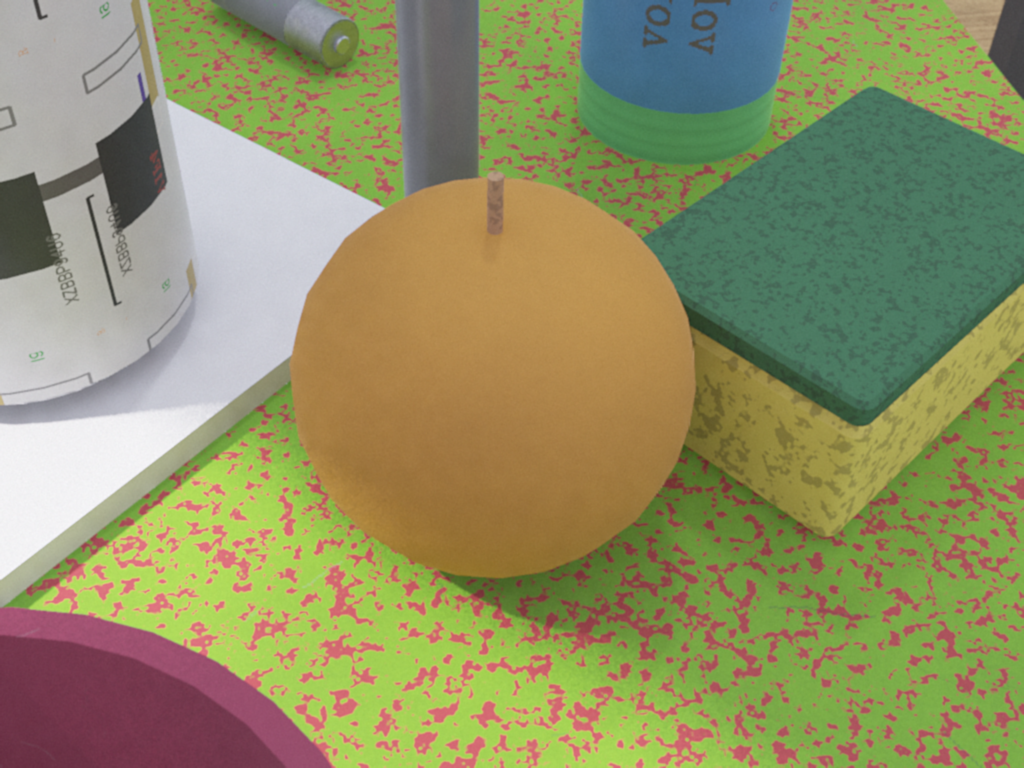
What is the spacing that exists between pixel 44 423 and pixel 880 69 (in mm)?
240

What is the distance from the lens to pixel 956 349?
9.23 inches

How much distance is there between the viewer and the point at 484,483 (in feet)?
0.63

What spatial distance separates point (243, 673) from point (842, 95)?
0.740ft

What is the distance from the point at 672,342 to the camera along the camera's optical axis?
20.5cm

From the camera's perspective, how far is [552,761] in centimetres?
20.7

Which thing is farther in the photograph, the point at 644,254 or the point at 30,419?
the point at 30,419

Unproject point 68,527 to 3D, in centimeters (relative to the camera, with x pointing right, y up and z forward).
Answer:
(-7.9, -2.6, 23.0)

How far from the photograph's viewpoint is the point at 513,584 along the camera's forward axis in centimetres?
23.1

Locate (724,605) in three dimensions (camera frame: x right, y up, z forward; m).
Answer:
(0.038, -0.039, 0.229)

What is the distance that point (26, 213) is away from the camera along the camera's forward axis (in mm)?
217

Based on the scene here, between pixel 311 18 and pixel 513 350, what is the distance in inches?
7.42

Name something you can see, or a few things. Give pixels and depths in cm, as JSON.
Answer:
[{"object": "sponge", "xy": [848, 300], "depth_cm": 23.2}]

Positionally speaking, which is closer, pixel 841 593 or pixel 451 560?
pixel 451 560

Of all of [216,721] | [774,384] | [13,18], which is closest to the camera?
[216,721]

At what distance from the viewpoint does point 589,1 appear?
0.31 meters

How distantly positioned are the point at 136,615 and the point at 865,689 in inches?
4.94

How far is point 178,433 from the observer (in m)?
0.25
